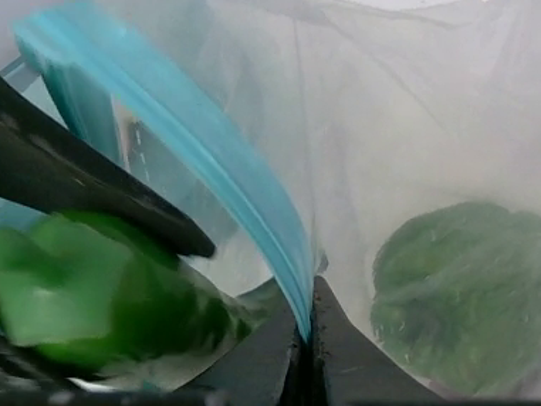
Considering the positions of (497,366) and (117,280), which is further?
(497,366)

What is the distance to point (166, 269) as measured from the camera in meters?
0.133

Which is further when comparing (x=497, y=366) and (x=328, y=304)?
(x=497, y=366)

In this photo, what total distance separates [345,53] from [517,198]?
0.174m

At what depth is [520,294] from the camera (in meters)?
0.326

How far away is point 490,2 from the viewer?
0.427m

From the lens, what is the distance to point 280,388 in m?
0.085

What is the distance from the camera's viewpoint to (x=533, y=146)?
0.368 metres

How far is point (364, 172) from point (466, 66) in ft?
0.355

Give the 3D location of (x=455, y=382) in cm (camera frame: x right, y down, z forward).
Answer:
(10.7, 10.2, 31.3)

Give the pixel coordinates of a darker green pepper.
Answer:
[466,288]

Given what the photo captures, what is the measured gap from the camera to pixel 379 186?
1.275 ft

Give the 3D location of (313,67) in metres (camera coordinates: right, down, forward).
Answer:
(0.035, -0.104, 0.446)

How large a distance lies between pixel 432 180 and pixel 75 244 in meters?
0.297

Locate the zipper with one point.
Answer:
[189, 111]

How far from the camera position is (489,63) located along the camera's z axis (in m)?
0.402

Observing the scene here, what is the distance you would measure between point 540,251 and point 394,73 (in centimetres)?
17.1

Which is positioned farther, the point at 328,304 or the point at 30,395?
the point at 328,304

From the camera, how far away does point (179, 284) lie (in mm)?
133
